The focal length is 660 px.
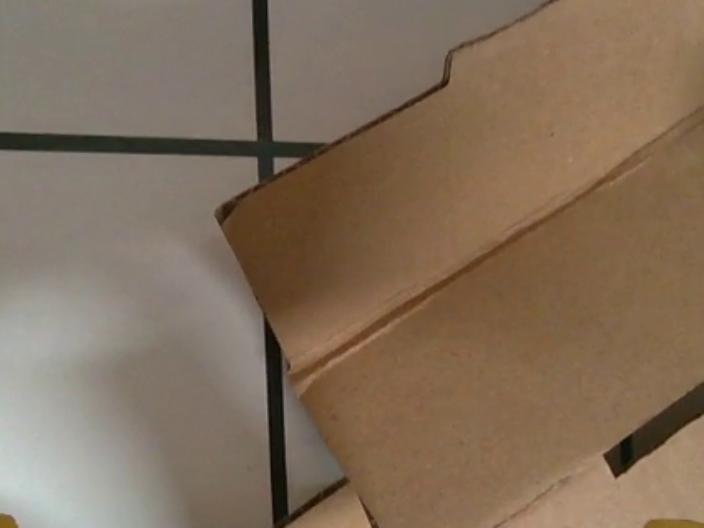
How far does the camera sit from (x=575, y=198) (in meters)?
0.186

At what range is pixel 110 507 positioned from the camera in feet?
0.459

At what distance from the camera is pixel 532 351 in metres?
0.174

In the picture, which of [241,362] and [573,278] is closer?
[241,362]

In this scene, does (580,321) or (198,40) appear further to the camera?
(580,321)

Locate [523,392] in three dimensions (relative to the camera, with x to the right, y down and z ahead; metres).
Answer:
(0.045, 0.034, 0.172)

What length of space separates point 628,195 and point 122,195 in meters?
0.136

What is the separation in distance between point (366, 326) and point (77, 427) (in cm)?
7.1

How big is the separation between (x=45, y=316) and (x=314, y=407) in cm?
6.5

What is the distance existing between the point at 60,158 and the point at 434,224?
9.0cm

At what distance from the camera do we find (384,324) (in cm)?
16.5

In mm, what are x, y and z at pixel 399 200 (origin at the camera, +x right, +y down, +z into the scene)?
(11, -16, 164)

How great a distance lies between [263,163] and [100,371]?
6.1cm

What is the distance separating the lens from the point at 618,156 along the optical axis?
0.189 metres

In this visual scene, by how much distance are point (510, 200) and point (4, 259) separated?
0.406 feet

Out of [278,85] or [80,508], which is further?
[278,85]

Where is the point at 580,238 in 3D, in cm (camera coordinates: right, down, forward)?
(6.2, -0.7, 18.3)

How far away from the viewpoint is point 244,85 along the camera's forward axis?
158 mm

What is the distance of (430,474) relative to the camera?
0.163m

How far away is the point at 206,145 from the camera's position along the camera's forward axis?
6.07 inches

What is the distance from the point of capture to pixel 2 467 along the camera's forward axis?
0.438 ft
